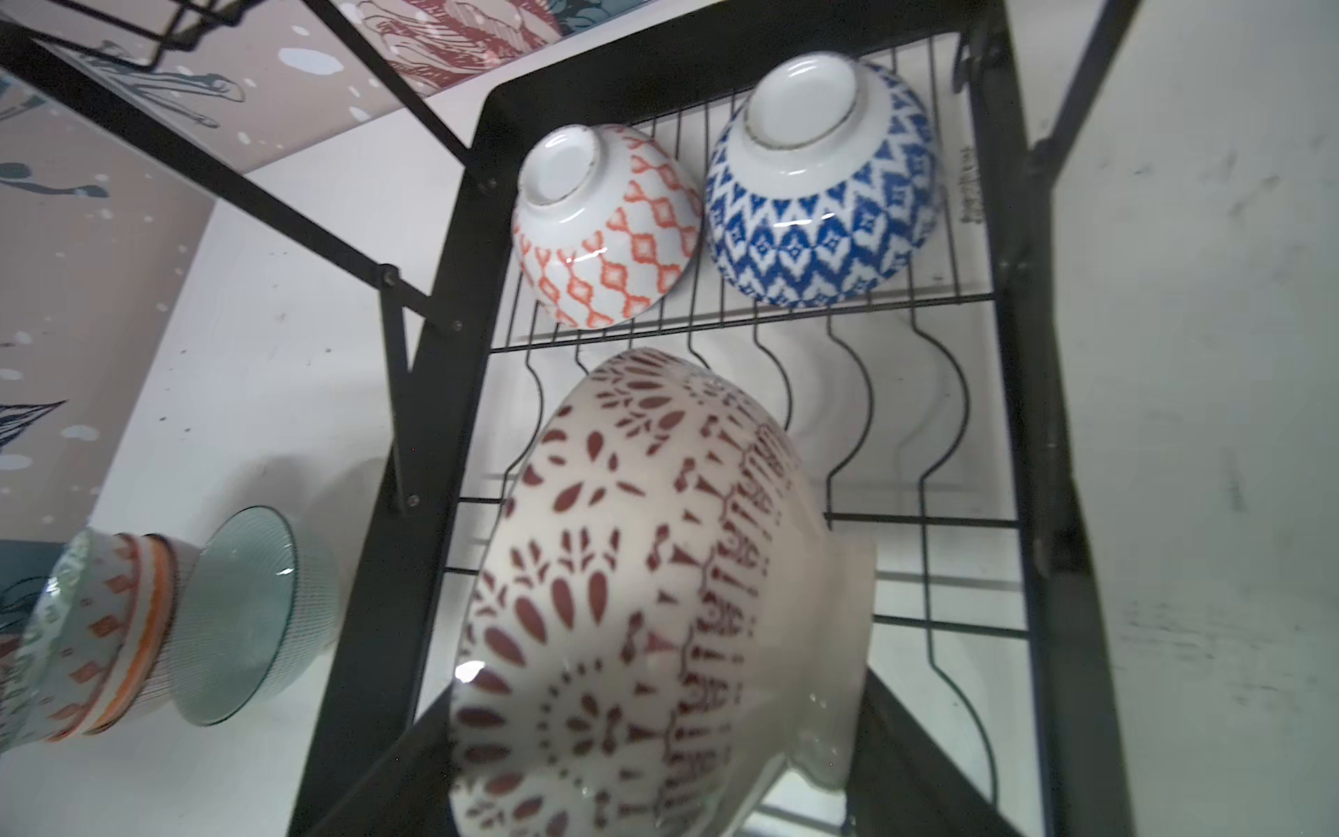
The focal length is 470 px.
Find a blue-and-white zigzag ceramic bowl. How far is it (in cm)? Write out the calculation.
Location: (825, 158)
Edge pixels: (706, 179), (937, 179)
Size in the image = 937 - 706 = 231 px
Actual size ≈ 10.1 cm
Depth = focal length × actual size / size in the image = 470 × 10.1 / 231 = 20.5 cm
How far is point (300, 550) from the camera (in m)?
0.289
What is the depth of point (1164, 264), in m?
0.199
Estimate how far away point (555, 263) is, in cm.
24.8
